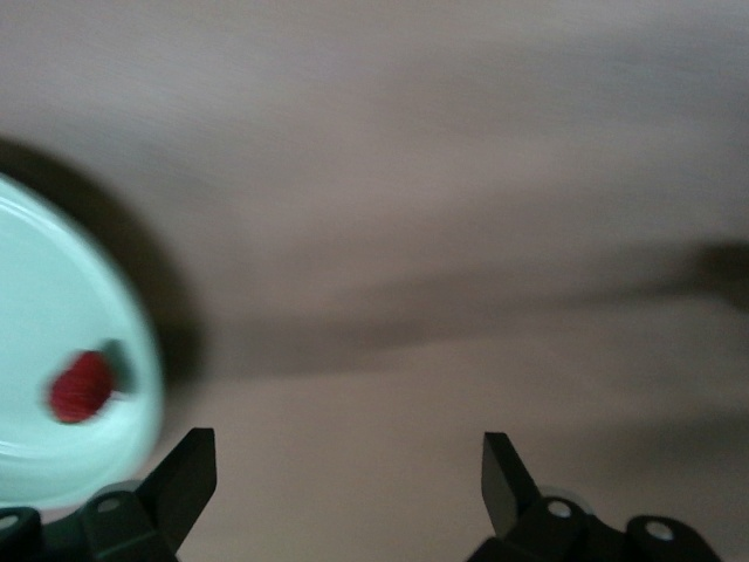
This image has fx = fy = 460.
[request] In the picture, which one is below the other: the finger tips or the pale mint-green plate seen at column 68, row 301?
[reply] the finger tips
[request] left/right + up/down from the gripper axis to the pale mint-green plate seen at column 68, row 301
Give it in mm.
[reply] 143 to the left, then 49 up
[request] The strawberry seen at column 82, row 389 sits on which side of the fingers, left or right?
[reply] left
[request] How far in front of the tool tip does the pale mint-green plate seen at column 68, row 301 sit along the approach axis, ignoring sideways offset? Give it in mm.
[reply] 63
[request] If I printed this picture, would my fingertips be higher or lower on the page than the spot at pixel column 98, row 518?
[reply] higher
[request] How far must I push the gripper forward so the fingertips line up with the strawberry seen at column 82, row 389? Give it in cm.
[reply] 5.4
